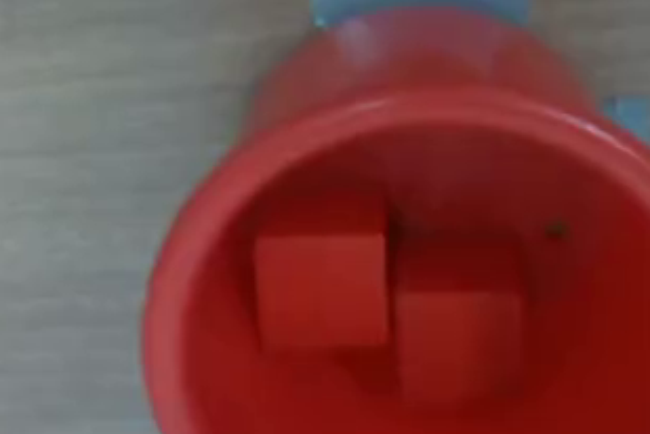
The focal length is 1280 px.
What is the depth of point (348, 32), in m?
0.25
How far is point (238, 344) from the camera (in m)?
0.24
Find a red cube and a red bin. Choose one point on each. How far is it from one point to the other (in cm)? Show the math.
Red cube: pixel (318, 241), depth ~ 24.0 cm
Red bin: pixel (440, 106), depth ~ 19.0 cm
Gap in the image plane ~ 3.1 cm
Depth gap = 24.0 - 19.0 = 5.0 cm
Straight-line distance = sqrt(gap in the image plane**2 + depth gap**2) = sqrt(3.1**2 + 5.0**2) = 5.9 cm
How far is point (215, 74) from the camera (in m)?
0.27
